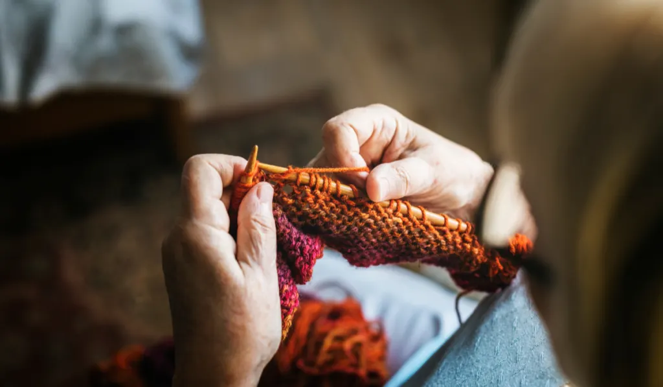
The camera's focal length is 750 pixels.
Query: What is the true 3D distance from the wooden knitting needle at (350, 192) to pixel (243, 294) in centimetres?
Result: 9.2cm
Query: So how far away from us is the wooden knitting needle at (350, 192) in this picture in centimetres?
Result: 47.4cm
Query: How far away from the viewer does pixel (384, 203) sit in centimetres?
Result: 48.1cm
Query: Estimate the camera's range to pixel (243, 294). In centimetres, please.
Result: 45.1cm
Query: Estimate the camera's range to pixel (258, 309). In centimetres, please.
Result: 45.8cm
Query: Please tell me the depth of pixel (479, 178) as seen from the camera. In centimetres, please.
Result: 51.6cm
